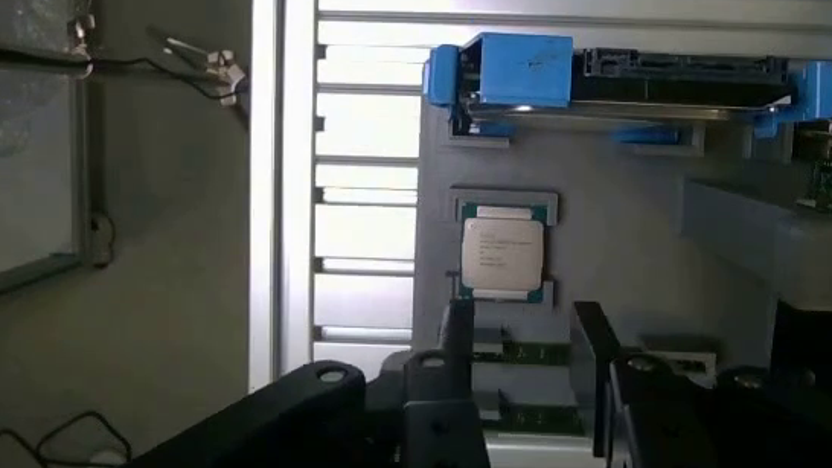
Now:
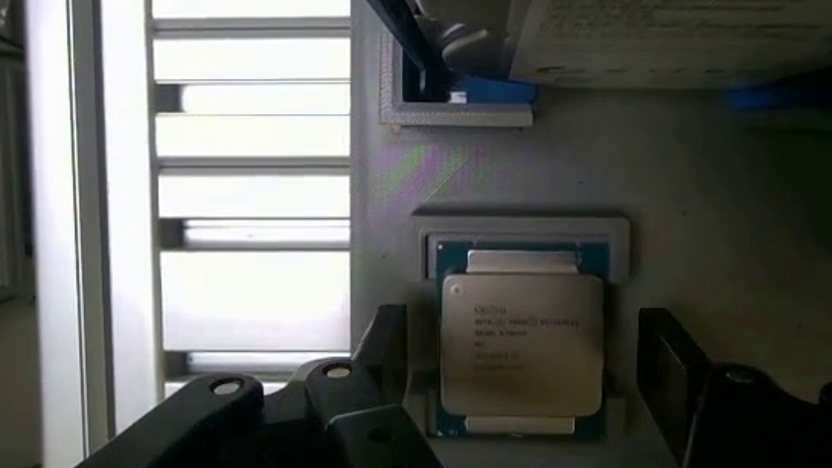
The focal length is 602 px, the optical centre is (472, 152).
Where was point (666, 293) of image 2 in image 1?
[577, 233]
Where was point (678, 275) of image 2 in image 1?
[584, 224]
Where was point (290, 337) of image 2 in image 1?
[382, 252]
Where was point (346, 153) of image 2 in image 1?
[416, 156]
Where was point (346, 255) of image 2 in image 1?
[414, 209]
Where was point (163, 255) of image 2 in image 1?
[317, 206]
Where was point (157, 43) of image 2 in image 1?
[319, 95]
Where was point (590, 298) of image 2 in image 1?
[536, 231]
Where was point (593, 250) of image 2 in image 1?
[539, 209]
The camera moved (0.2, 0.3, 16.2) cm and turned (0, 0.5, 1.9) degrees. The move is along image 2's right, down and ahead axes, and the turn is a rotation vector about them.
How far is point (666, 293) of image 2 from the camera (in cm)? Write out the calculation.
Same point in image 1: (577, 233)
Lens distortion: small
Without the rotation = (577, 233) rotated by (0, -0.5, -1.9) degrees = (574, 229)
Parallax in x = 574 - 666 = -92 px
Pixels from centre = 574 - 472 = 102 px
Depth = (focal length * move right - pixels from centre * move ahead) / parallax = (602 * 0.2 - 102 * 16.2) / (-92) = (120.4 - 1652.4) / (-92) = -1532 / (-92) = 16.7 cm
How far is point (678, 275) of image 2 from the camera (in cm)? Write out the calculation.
Same point in image 1: (584, 224)
Lens distortion: small
Without the rotation = (584, 224) rotated by (0, -0.5, -1.9) degrees = (581, 220)
Parallax in x = 581 - 678 = -97 px
Pixels from centre = 581 - 472 = 109 px
Depth = (focal length * move right - pixels from centre * move ahead) / parallax = (602 * 0.2 - 109 * 16.2) / (-97) = (120.4 - 1765.8) / (-97) = -1645.4 / (-97) = 17.0 cm
